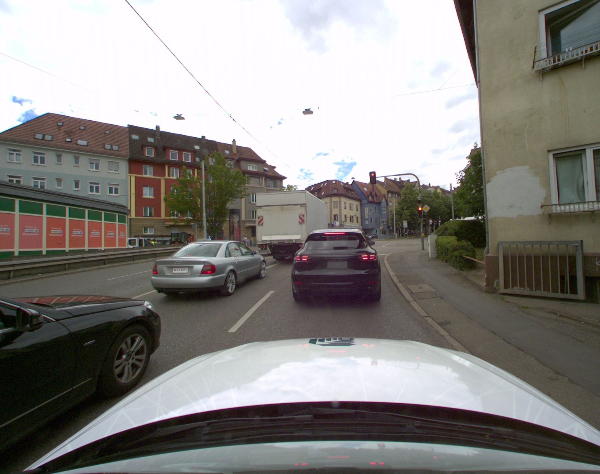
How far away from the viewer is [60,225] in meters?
15.4

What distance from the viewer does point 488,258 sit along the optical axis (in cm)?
584

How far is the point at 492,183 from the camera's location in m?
5.87

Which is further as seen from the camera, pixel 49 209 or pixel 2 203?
pixel 49 209

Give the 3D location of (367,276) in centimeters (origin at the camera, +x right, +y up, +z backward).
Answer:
(140, -79, -557)

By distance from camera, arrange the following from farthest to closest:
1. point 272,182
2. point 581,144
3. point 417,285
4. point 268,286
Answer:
point 272,182
point 268,286
point 417,285
point 581,144

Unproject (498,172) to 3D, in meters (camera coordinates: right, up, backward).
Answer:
(4.46, 1.42, -5.80)

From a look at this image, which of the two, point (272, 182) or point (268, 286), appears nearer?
point (268, 286)

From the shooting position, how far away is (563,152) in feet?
17.0

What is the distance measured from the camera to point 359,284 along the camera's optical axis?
552 cm

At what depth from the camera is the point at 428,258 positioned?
12079 millimetres

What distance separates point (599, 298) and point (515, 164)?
303cm

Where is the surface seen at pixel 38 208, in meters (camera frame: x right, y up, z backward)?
(-12.02, 1.35, -14.33)

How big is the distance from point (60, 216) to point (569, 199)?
20160mm

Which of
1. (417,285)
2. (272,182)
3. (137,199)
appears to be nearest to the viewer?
(417,285)

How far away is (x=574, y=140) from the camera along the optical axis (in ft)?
16.2

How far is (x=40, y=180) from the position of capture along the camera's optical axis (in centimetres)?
4385

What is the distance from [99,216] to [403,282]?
18219 millimetres

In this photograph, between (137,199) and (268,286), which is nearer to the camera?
(268,286)

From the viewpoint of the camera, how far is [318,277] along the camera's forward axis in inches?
220

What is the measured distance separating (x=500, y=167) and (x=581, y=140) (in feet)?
4.59

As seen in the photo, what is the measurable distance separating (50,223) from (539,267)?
63.9 ft

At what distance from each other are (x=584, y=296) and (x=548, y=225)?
5.00ft
